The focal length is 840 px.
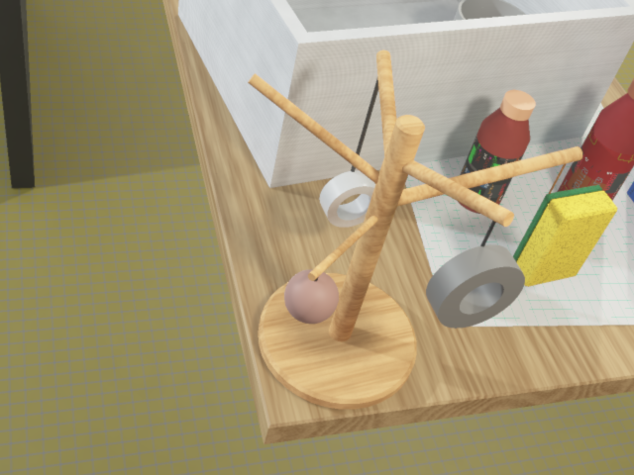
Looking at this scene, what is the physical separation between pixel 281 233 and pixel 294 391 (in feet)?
0.58

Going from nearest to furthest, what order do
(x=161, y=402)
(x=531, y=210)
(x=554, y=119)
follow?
(x=531, y=210), (x=554, y=119), (x=161, y=402)

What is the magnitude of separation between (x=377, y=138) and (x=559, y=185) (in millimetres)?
223

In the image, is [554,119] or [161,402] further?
[161,402]

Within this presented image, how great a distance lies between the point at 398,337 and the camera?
71.3 centimetres

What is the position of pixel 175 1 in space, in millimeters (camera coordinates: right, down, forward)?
(-169, -284, 1018)

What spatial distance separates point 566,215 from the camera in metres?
0.65

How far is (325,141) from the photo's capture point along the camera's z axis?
0.56m

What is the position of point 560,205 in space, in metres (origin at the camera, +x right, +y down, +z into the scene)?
(0.192, -0.025, 0.657)

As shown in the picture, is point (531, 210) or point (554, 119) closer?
point (531, 210)

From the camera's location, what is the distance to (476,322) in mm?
565

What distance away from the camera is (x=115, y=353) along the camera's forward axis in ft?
5.39

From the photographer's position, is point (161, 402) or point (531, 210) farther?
point (161, 402)

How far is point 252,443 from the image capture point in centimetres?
156.3

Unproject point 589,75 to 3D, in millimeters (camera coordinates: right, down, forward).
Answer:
(296, -176, 902)

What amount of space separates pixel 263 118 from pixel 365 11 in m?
0.34

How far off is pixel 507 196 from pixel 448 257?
12.6 centimetres

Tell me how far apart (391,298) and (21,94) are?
47.65 inches

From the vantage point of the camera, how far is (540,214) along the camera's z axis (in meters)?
0.67

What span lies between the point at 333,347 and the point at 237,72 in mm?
317

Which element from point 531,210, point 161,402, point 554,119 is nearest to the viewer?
point 531,210

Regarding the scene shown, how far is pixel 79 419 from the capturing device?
5.040 ft

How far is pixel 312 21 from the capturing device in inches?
40.89
